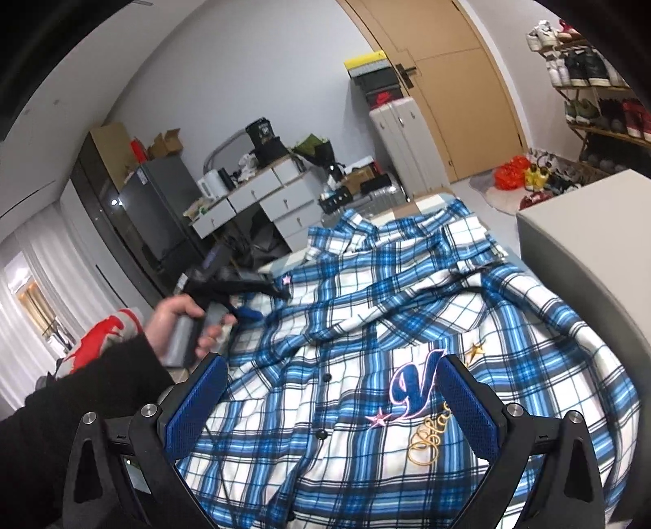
1. whats closer to the camera point (x=347, y=126) or the collar located at (x=346, y=232)
collar located at (x=346, y=232)
2. depth from camera for the drawers located at (x=281, y=200)
Give it in feet.
4.8
3. Estimate the camera's range to the embroidered letter badge located at (x=411, y=387). Give it in feet.
0.7
4. What distance separates point (x=267, y=116) from the camera? Give it in feet.
5.1
5. does point (x=338, y=209) exceed 5 ft in distance from the camera
True or false?
False
